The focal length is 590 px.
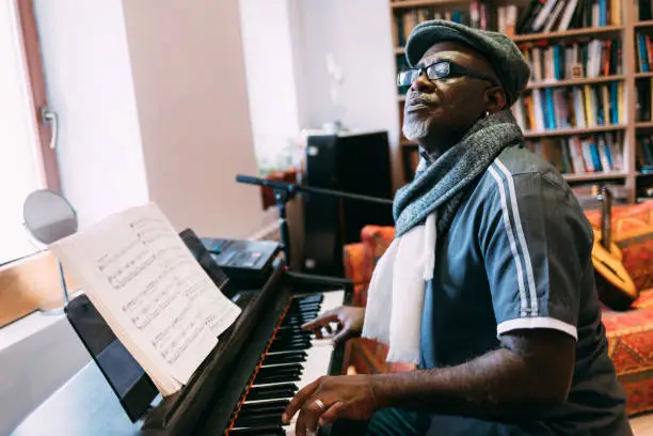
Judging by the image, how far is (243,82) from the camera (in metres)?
2.66

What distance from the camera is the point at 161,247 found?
3.92 ft

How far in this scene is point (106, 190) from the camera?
189 cm

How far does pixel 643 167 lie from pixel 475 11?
4.99 feet

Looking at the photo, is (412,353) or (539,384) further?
(412,353)

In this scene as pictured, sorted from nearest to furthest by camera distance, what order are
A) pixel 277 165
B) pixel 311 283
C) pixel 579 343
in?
1. pixel 579 343
2. pixel 311 283
3. pixel 277 165

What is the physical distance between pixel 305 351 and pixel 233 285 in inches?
10.4

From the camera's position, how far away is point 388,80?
13.5 ft

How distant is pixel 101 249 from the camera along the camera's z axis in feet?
3.29

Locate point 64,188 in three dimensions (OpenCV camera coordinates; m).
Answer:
(-0.85, -0.10, 1.91)

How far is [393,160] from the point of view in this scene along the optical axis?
415cm

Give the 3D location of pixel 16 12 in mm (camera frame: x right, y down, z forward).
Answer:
(-916, -607, 1744)

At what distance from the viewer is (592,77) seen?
380 centimetres

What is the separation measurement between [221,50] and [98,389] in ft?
5.48

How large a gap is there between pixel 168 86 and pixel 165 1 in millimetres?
293

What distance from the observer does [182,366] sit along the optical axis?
1017mm

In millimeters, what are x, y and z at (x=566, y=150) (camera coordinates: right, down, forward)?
(1617, -457, 3984)

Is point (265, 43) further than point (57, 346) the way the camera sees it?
Yes

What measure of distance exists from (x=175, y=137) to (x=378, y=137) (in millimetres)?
2020

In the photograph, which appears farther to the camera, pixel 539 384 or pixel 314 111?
pixel 314 111

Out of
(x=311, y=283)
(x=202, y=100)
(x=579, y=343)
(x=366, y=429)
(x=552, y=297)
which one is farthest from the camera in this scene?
(x=202, y=100)

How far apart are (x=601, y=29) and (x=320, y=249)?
223 centimetres

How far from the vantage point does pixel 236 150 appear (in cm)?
254
